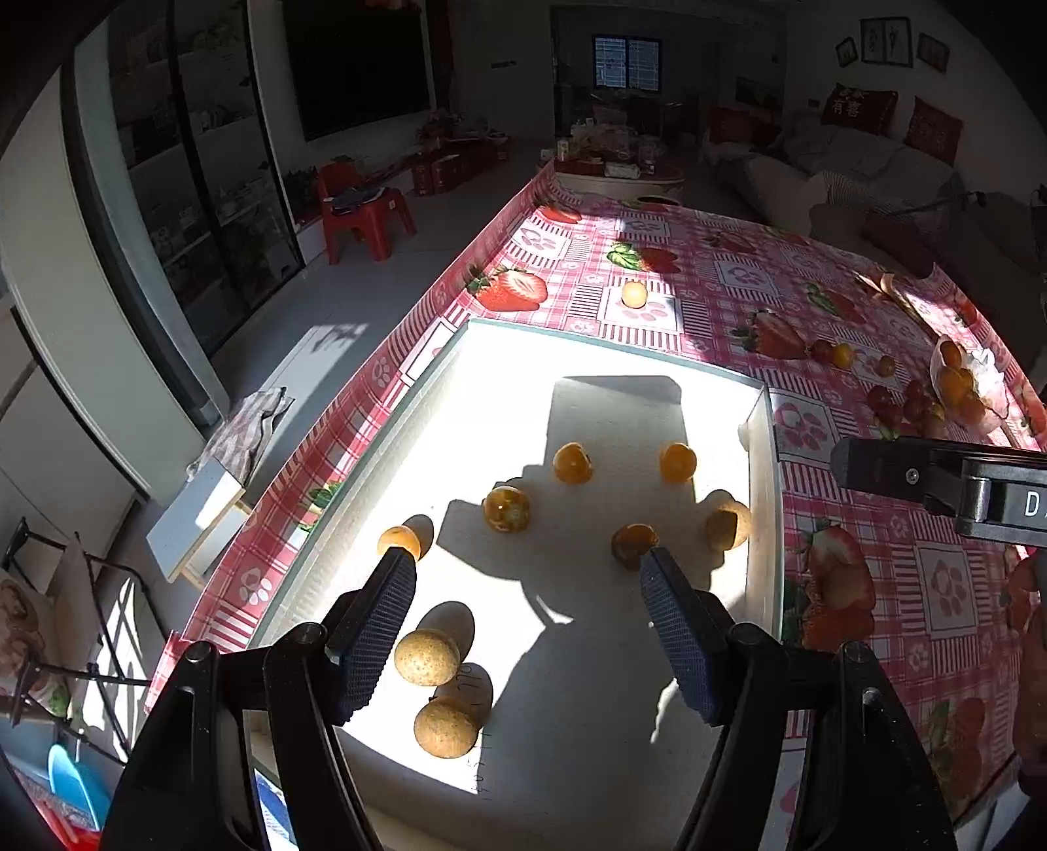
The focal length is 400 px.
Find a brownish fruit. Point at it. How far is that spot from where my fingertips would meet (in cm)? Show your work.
Where the fingertips would meet: at (526, 552), depth ~ 13.1 cm
Brownish fruit: at (572, 465), depth ~ 20.7 cm
Forward = object depth - fingertip depth = 20.7 - 13.1 = 7.6 cm
Right of the fingertips ~ 2.3 cm
Down from the fingertips ~ -2.6 cm
Total distance = sqrt(forward**2 + right**2 + down**2) = sqrt(7.6**2 + 2.3**2 + (-2.6)**2) = 8.4 cm
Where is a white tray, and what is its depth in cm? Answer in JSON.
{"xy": [590, 751], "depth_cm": 13.0}
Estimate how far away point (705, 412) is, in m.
0.25
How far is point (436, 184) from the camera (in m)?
2.51
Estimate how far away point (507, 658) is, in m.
0.16
